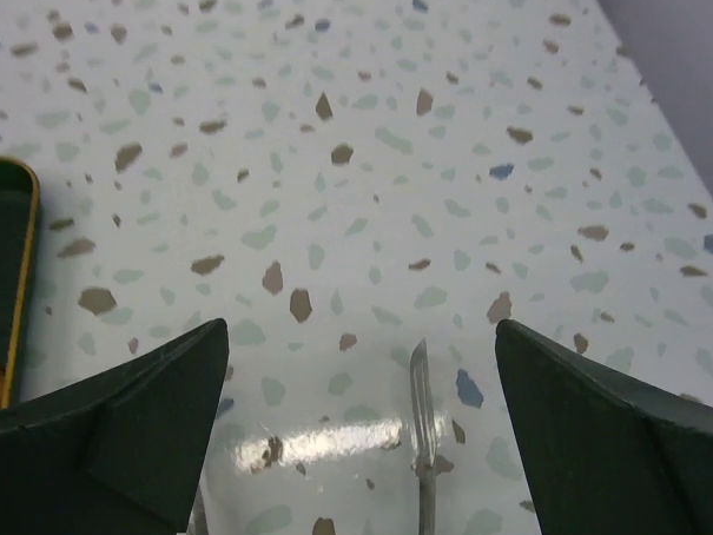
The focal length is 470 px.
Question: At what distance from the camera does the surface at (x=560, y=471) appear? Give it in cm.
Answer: Depth: 10.1 centimetres.

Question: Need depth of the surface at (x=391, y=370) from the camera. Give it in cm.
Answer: Estimated at 24.9 centimetres.

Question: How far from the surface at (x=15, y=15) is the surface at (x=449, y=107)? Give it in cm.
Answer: Around 34.1 centimetres.

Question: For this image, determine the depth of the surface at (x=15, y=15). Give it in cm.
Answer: 36.3 centimetres.

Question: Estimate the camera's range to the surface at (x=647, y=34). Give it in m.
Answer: It's about 0.398 metres away.

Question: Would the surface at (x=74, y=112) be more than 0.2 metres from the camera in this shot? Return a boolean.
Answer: True

